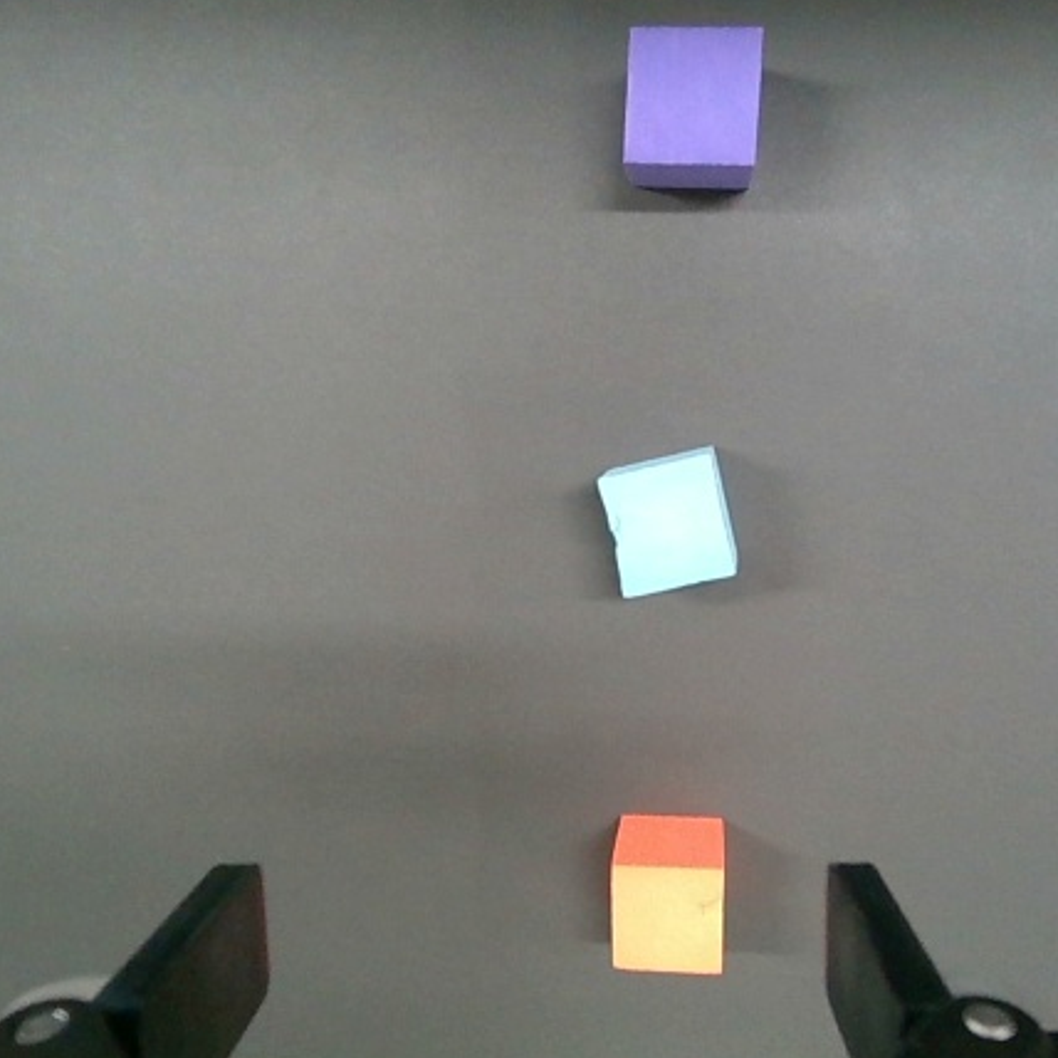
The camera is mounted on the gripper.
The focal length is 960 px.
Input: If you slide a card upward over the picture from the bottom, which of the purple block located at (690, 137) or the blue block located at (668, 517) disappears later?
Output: the purple block
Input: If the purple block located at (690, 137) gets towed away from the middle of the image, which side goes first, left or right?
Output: right
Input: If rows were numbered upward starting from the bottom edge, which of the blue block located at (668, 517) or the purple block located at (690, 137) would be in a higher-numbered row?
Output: the purple block
